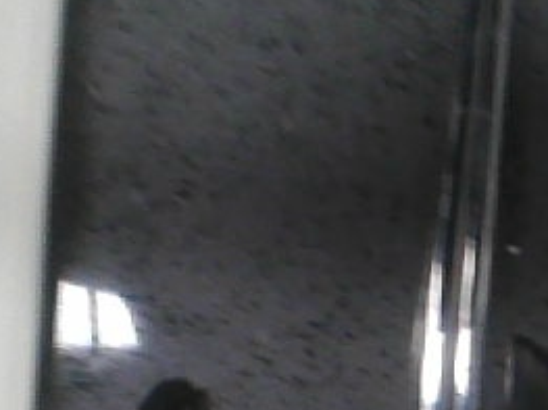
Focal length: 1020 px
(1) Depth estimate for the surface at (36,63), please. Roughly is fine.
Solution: about 0.22 meters
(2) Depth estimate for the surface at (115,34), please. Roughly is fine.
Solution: about 0.22 meters
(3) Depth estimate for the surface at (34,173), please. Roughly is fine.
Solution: about 0.22 meters
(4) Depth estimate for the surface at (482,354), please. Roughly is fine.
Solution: about 0.23 meters
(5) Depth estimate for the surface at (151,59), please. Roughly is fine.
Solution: about 0.22 meters
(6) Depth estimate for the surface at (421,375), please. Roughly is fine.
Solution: about 0.23 meters
